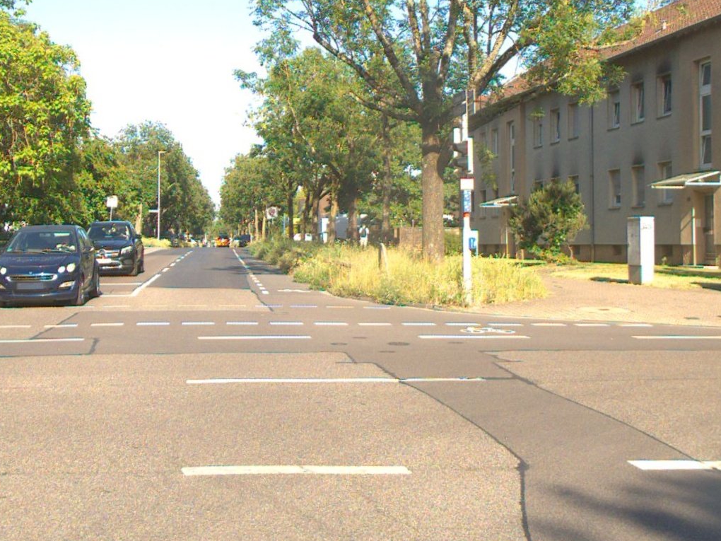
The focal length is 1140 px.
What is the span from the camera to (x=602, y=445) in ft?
26.9

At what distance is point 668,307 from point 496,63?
8743mm

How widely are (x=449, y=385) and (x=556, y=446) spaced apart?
2.83 meters

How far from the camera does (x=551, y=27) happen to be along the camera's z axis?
23457 millimetres

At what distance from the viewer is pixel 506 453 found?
786 centimetres

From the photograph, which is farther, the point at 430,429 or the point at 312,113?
the point at 312,113

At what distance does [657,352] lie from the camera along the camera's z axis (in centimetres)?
1368

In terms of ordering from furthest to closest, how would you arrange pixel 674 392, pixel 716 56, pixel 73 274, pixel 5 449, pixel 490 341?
pixel 716 56
pixel 73 274
pixel 490 341
pixel 674 392
pixel 5 449

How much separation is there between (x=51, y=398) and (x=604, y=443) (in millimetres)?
4659

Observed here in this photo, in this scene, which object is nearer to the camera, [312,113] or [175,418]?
[175,418]

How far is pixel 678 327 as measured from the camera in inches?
696

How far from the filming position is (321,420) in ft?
29.1

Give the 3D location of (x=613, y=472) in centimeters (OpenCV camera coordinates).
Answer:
(157, 120, 740)

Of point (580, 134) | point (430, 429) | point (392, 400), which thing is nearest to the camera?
point (430, 429)

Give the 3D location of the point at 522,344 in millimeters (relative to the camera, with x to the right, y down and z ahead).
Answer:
(1987, 866, 14407)

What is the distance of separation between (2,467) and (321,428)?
2.40 meters

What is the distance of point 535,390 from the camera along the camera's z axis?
10760mm

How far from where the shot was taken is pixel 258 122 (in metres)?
62.0

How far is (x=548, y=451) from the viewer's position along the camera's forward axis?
801 centimetres

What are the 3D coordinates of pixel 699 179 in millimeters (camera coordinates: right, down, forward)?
(10274, -2673, 35850)

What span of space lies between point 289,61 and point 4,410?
45590 millimetres

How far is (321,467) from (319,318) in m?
10.8

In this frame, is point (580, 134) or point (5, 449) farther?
point (580, 134)
